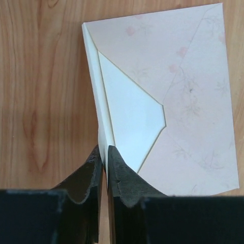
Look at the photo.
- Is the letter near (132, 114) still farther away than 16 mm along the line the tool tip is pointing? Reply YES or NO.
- YES
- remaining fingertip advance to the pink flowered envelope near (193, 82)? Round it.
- 0.06 m
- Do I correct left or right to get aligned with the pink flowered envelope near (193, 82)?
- Right
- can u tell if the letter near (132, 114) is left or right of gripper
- Right
